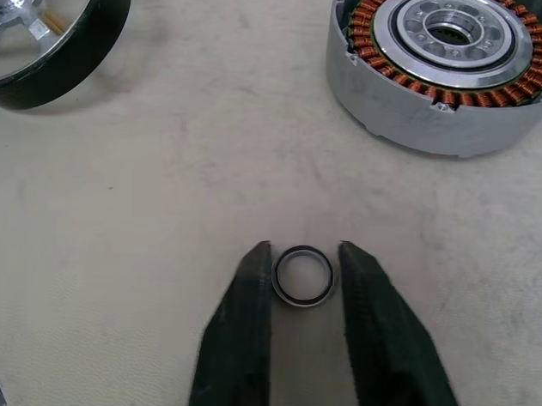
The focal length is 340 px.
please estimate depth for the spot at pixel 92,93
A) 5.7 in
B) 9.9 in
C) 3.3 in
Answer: A) 5.7 in
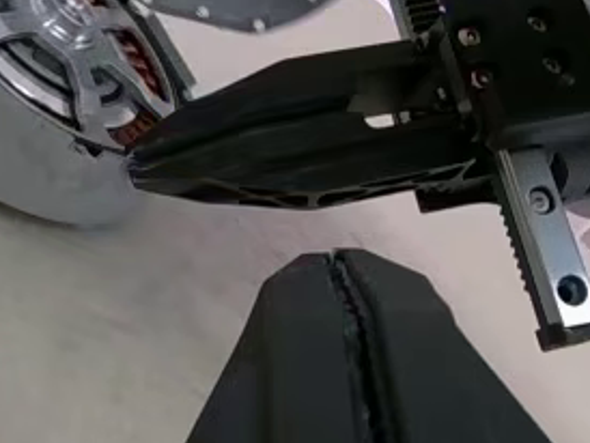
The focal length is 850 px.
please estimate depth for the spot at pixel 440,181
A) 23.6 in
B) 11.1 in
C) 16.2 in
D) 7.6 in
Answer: D) 7.6 in
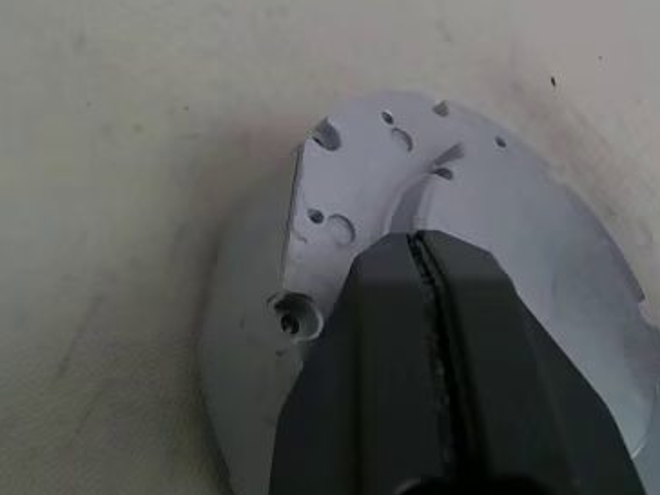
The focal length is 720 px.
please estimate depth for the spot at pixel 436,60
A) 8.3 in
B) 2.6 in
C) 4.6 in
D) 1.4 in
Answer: A) 8.3 in
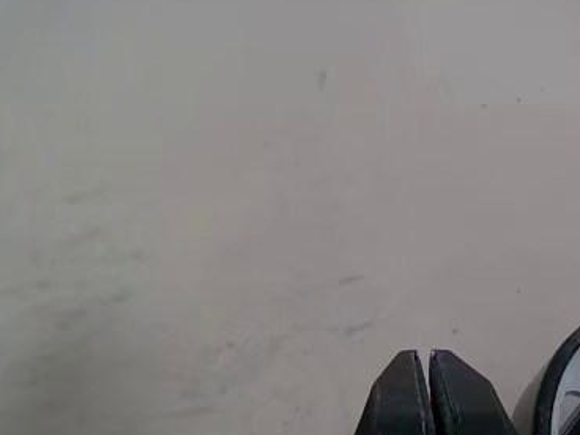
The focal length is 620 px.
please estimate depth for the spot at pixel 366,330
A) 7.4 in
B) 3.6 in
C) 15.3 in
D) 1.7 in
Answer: A) 7.4 in
